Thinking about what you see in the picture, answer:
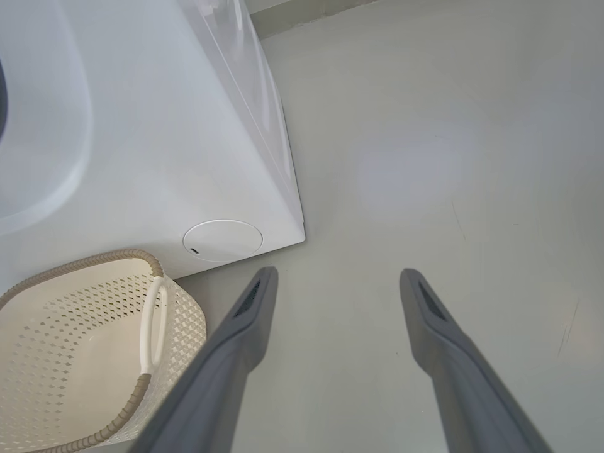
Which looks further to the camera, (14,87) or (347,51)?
(347,51)

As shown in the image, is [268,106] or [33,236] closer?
[33,236]

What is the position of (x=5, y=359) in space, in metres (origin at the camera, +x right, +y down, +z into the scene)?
(-0.378, 0.169, 0.403)

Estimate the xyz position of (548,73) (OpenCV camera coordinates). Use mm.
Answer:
(397, -247, 452)

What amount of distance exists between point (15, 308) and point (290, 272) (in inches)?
14.33

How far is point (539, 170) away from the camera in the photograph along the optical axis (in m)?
0.38

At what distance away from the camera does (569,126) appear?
0.40m

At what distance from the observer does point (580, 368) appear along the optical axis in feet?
0.90

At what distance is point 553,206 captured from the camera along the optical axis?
35.6 cm

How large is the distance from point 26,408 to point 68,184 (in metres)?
0.32

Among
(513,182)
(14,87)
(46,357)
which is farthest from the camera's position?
(46,357)

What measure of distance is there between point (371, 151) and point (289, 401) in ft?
1.23

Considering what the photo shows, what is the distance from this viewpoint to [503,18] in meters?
0.55

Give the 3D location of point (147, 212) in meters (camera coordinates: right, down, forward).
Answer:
(-0.166, -0.015, 0.347)

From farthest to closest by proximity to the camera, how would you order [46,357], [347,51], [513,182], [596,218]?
[347,51] → [46,357] → [513,182] → [596,218]

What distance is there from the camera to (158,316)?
1.215ft

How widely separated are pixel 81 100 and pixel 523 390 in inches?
18.33

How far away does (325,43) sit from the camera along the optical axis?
26.98 inches

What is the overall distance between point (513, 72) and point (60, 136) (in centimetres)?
62.3

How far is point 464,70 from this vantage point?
51.4cm

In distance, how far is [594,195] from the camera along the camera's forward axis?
0.34 m

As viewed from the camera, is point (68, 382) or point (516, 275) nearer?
point (516, 275)

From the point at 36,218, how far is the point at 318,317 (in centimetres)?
32.6
